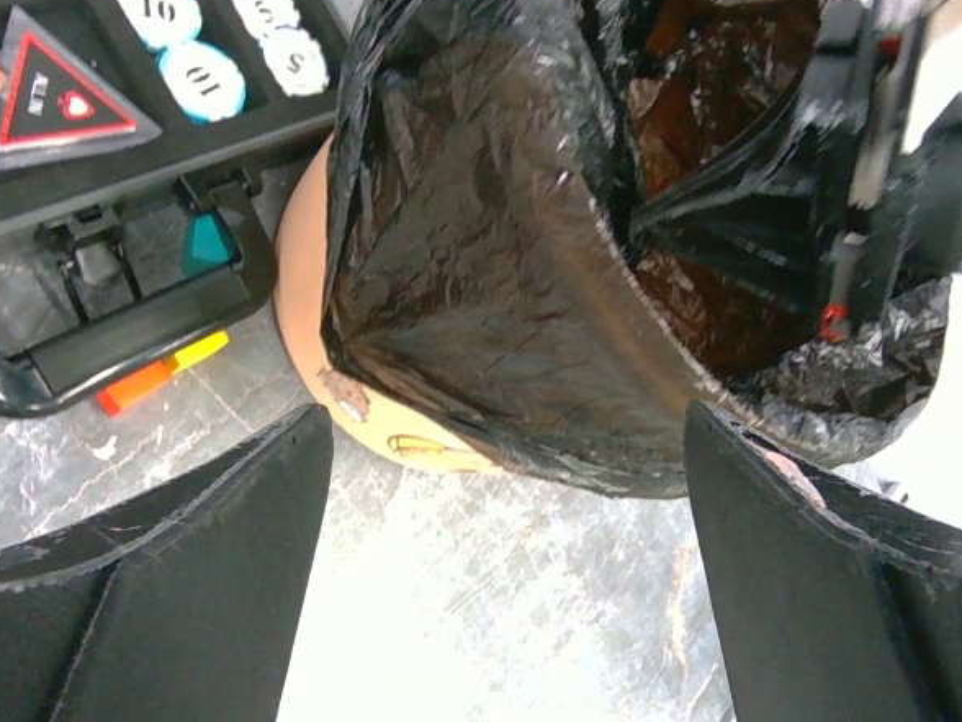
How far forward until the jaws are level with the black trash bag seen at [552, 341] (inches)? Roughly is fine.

about 2 in

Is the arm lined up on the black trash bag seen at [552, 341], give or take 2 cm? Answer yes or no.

no

